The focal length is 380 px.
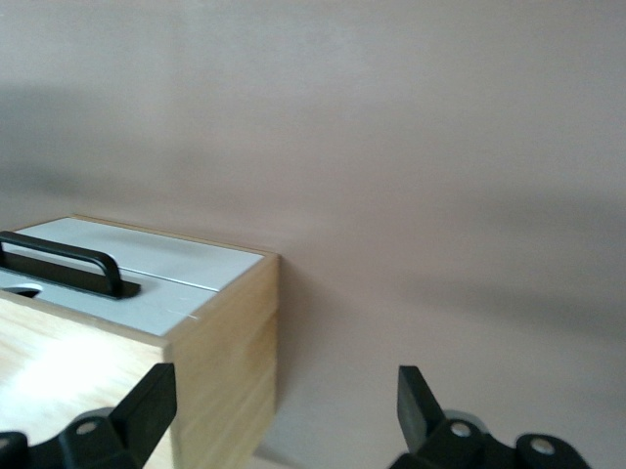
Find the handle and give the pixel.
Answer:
(59, 261)

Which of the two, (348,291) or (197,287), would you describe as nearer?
(197,287)

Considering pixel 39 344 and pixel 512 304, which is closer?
pixel 39 344

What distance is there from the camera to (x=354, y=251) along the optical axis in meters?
0.420

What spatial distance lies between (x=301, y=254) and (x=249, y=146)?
13.7cm

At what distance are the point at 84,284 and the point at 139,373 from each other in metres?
0.115

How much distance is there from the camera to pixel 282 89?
0.393 metres

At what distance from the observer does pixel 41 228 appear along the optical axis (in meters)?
0.479

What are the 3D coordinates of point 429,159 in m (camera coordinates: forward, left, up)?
(0.365, -0.110, 0.074)

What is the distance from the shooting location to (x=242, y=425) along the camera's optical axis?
430 millimetres

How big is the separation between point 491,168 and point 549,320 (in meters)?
0.164

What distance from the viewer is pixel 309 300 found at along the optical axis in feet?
1.508

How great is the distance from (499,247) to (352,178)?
160mm

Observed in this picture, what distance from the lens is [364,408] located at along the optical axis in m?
0.481

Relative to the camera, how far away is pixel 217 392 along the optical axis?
364mm

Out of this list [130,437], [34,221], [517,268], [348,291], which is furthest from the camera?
[34,221]

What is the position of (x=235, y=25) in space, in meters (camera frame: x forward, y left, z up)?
(0.389, 0.083, 0.218)

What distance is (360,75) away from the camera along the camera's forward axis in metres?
0.363
